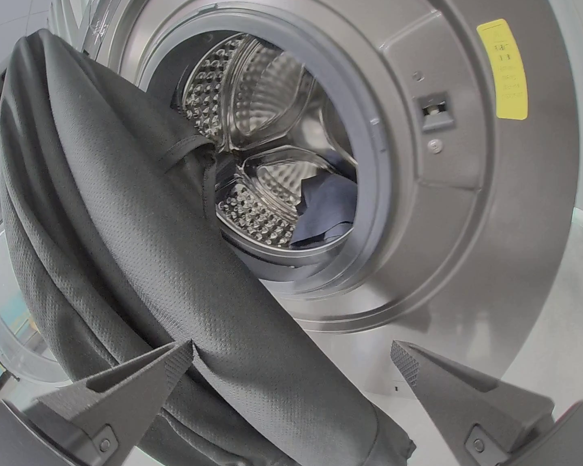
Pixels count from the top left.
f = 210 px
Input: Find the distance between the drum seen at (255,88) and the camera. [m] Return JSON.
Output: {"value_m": 0.433}
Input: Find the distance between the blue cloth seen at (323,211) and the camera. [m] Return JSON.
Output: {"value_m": 0.334}
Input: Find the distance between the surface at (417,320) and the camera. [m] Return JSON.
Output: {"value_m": 0.184}
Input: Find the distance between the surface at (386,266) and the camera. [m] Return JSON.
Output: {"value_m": 0.176}
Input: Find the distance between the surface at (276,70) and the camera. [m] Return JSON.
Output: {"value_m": 0.384}
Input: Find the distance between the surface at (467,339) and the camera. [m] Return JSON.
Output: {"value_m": 0.167}
